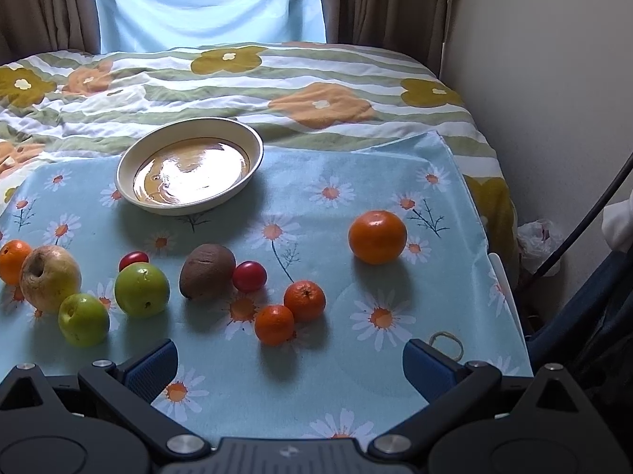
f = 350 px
object width the bigger orange: 2.4 inches
farther from camera (the flowered quilt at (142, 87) vs the large yellow apple): The flowered quilt
direct distance the daisy-print cloth at (331, 195)–the empty cream bowl at (128, 177): 10.8 inches
the brown kiwi or the empty cream bowl in front: The brown kiwi
nearer of the daisy-print cloth and the bigger orange: The bigger orange
